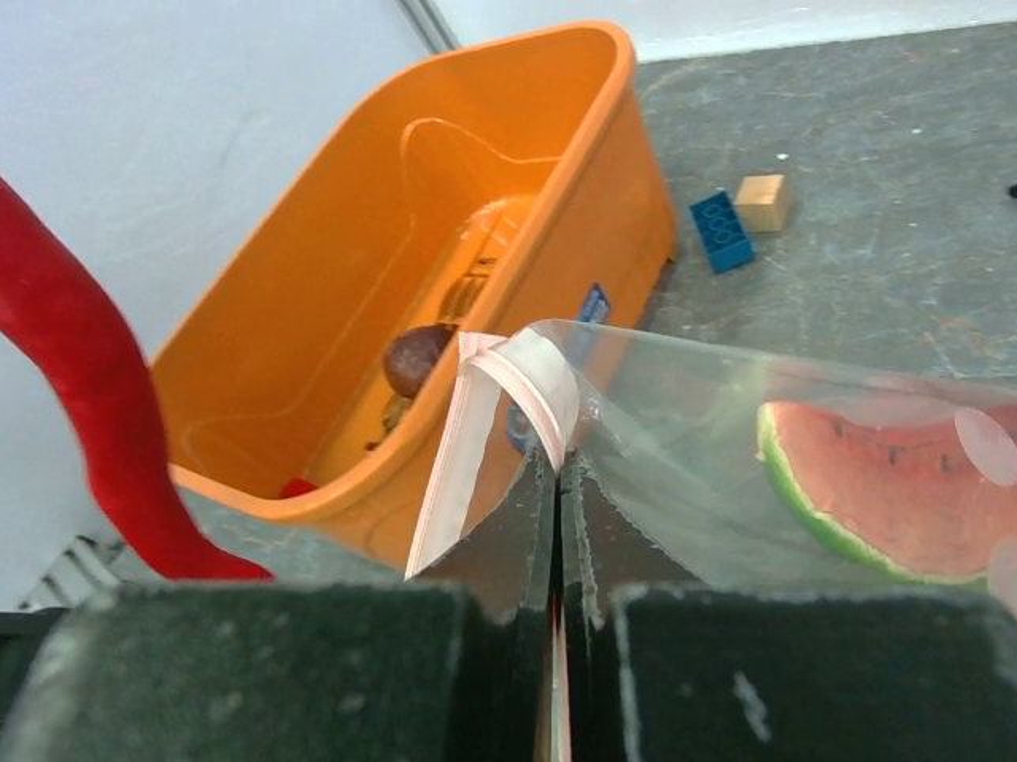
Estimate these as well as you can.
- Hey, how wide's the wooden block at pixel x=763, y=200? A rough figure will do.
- 44 mm
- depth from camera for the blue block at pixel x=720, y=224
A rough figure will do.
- 510 mm
